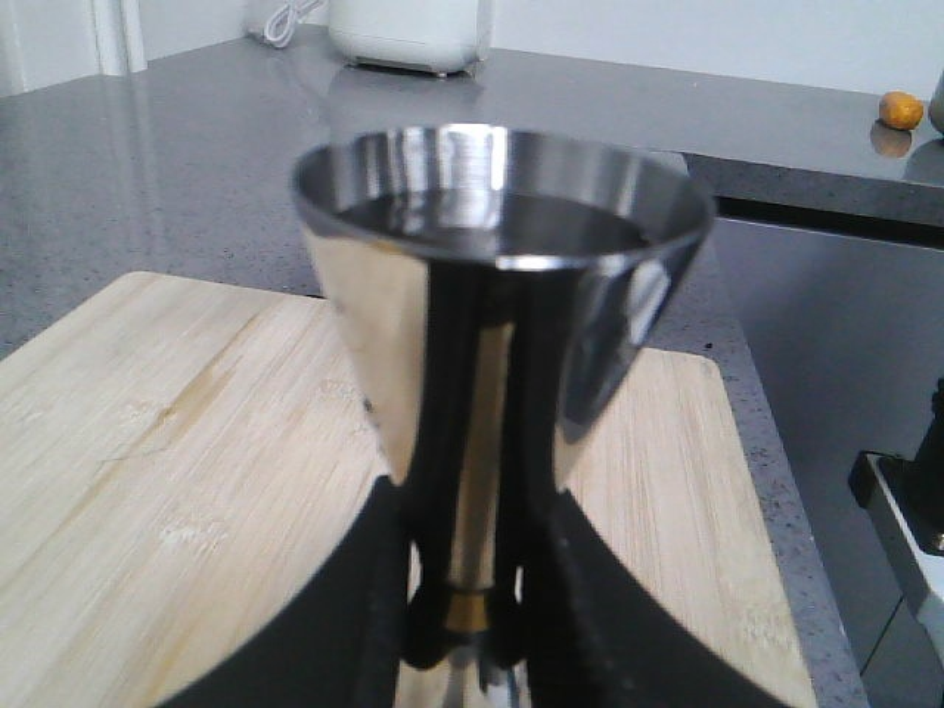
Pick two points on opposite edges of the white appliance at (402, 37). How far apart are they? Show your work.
Real size ≈ 20.8 cm
Edges: (331, 37), (490, 37)
Size in pixels = 490 − 331 = 159 px
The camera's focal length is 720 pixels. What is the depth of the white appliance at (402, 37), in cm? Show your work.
Distance = focal length × real size ÷ size in pixels = 720 × 20.8 ÷ 159 = 94.2 cm
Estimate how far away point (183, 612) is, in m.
0.186
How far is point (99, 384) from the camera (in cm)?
26.7
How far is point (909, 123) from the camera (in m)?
0.963
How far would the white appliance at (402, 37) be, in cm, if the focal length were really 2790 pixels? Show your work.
Distance = focal length × real size ÷ size in pixels = 2790 × 20.8 ÷ 159 = 365.0 cm
